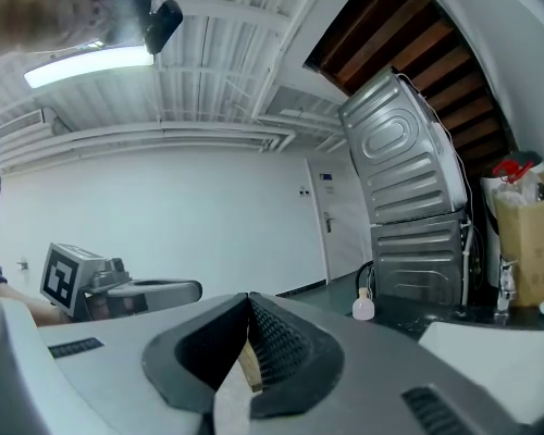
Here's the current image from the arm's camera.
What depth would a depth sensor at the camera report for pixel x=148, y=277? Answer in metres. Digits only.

1.58

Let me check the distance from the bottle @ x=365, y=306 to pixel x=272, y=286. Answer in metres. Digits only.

1.82

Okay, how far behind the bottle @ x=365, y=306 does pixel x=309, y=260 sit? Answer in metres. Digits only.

1.96

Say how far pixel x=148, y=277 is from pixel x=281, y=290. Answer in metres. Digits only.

1.75

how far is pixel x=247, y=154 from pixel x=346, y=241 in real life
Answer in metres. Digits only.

2.23

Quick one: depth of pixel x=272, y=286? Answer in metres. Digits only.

2.20

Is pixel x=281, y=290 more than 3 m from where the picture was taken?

no

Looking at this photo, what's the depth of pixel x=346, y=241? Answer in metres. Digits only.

2.84

